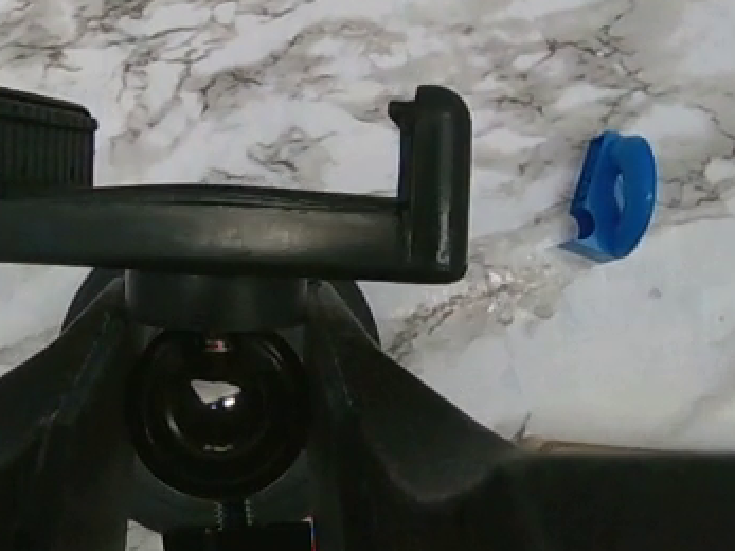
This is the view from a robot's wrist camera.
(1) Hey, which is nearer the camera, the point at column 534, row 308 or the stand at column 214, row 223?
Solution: stand at column 214, row 223
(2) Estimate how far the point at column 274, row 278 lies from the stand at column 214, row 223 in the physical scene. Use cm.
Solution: 1.4
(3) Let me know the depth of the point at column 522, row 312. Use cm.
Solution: 34.0
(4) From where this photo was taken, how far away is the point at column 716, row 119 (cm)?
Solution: 36.1
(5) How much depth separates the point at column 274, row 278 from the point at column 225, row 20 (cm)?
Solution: 21.3
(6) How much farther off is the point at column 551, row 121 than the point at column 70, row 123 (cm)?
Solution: 21.3
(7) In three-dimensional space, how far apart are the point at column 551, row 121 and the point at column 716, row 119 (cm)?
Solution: 7.1
